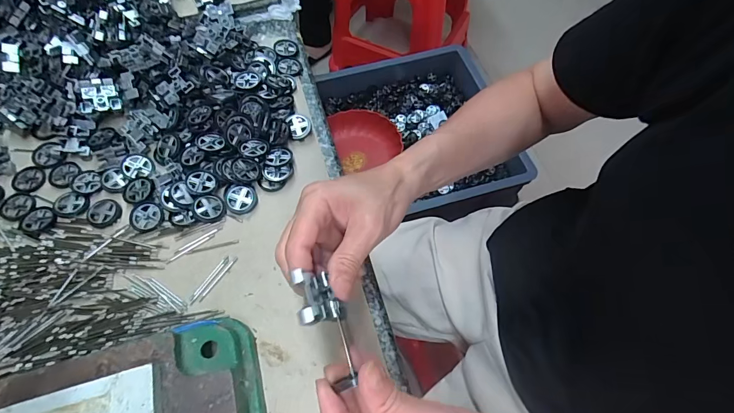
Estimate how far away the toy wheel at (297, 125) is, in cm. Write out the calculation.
Edges: (298, 114), (298, 141)
Actual size ≈ 2.7 cm
Size in the image = 141 - 114 = 27 px
Focal length ≈ 380 px
Depth = focal length * actual size / size in the image = 380 * 2.7 / 27 = 38.0 cm
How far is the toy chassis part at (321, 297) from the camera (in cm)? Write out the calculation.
Edges: (299, 269), (309, 325)
Actual size ≈ 3.5 cm
Size in the image = sqrt((309 - 299)^2 + (325 - 269)^2) = 57 px
Depth = focal length * actual size / size in the image = 380 * 3.5 / 57 = 23.3 cm
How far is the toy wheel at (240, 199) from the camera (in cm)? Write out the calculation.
Edges: (224, 199), (257, 199)
Actual size ≈ 3.1 cm
Size in the image = 257 - 224 = 33 px
Depth = focal length * actual size / size in the image = 380 * 3.1 / 33 = 35.7 cm
